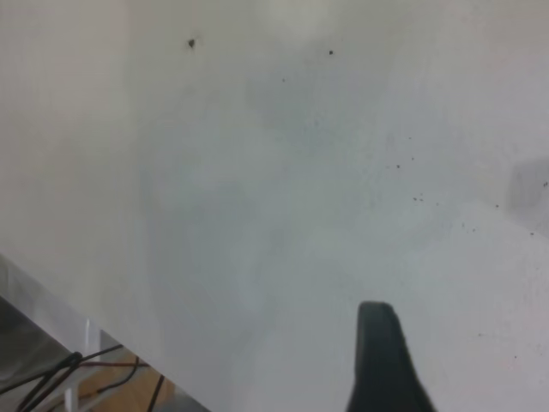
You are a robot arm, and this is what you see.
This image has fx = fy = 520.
[request] Nearer to camera: the spot at (x=371, y=121), or the spot at (x=273, y=399)?
[A] the spot at (x=371, y=121)
[B] the spot at (x=273, y=399)
[reply] A
[request] Nearer to camera: the spot at (x=120, y=169), or the spot at (x=473, y=120)?
[A] the spot at (x=473, y=120)
[B] the spot at (x=120, y=169)
[reply] A
[request] Nearer to camera: the spot at (x=457, y=269), or the spot at (x=168, y=360)?
[A] the spot at (x=168, y=360)
[B] the spot at (x=457, y=269)
[reply] B
[request] what is distance of the spot at (x=476, y=160) to the camera
[A] 300mm
[B] 211mm
[reply] B
[request] Quick check: how far is the spot at (x=273, y=399) from the spot at (x=473, y=120)?
[A] 602mm
[B] 204mm
[C] 118mm
[D] 350mm
[reply] B
